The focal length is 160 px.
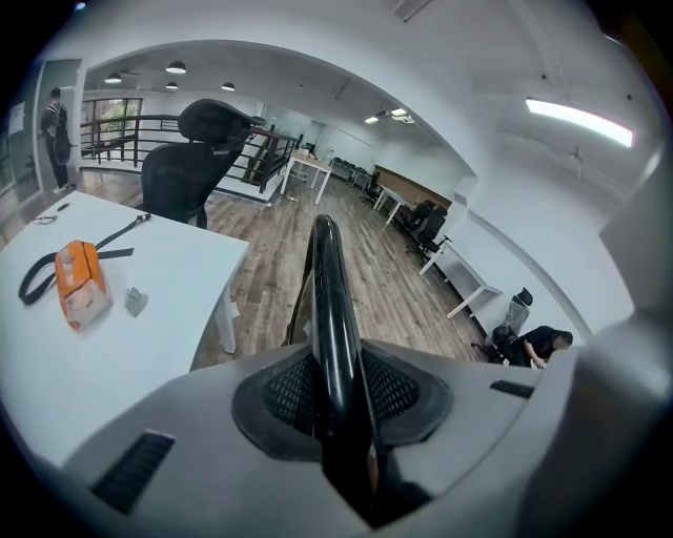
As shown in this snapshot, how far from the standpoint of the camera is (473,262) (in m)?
2.479

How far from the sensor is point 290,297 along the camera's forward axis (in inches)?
49.13

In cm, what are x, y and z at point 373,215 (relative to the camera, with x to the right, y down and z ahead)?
(106.2, -133.3, 428.7)

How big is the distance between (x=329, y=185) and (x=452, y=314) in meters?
4.964

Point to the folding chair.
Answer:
(189,173)

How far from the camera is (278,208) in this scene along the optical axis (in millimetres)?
2299

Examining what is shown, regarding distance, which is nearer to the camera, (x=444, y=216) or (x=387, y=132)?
(x=444, y=216)

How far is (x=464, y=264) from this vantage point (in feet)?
6.253

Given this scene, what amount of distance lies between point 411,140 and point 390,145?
121.8 centimetres

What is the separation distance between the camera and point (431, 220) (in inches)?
115.66

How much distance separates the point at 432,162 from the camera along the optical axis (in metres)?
3.644

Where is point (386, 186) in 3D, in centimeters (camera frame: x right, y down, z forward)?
(189.2, -288.8, 545.7)

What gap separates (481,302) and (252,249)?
3.560 meters

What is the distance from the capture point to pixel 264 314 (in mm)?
1042

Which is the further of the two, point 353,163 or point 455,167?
point 353,163

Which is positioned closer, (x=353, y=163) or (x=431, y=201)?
(x=431, y=201)

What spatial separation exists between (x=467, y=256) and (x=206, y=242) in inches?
146.67

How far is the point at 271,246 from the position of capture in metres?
1.597
